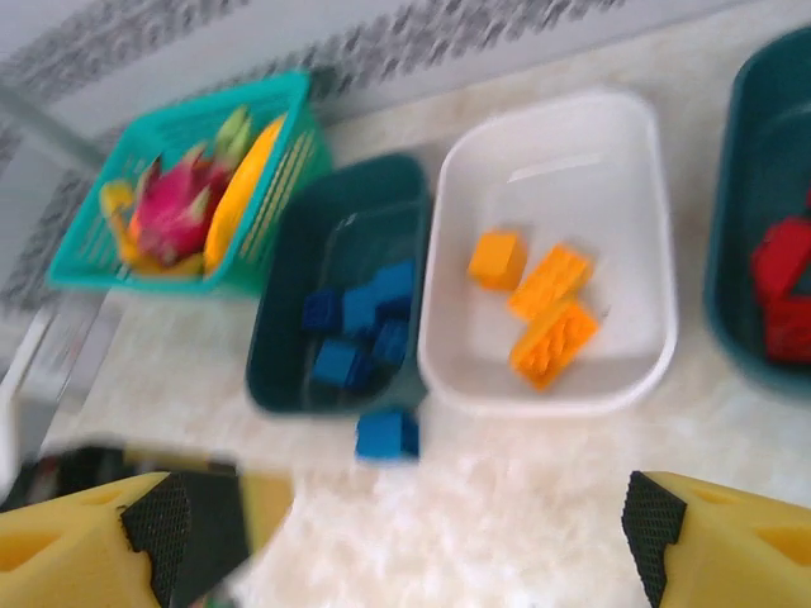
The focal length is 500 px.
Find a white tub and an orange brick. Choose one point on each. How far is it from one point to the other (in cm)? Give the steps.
White tub: at (564, 170), depth ≈ 42.9 cm
Orange brick: at (499, 256), depth ≈ 39.0 cm
Offset in the image plane ≈ 10.1 cm
Depth offset = 42.9 - 39.0 = 3.9 cm
Distance = √(offset in the image plane² + depth offset²) = √(10.1² + 3.9²) = 10.8 cm
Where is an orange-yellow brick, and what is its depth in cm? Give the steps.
Position in the image: (564, 328)
Edges: (523, 375), (581, 307)
Size in pixels = √((581 - 523)² + (375 - 307)²) = 89 px
Actual size ≈ 6.2 cm
Distance = focal length × actual size / size in pixels = 500 × 6.2 / 89 = 34.8 cm
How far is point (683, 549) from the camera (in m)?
0.08
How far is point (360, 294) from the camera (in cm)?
44.2
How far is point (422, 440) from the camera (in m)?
0.39
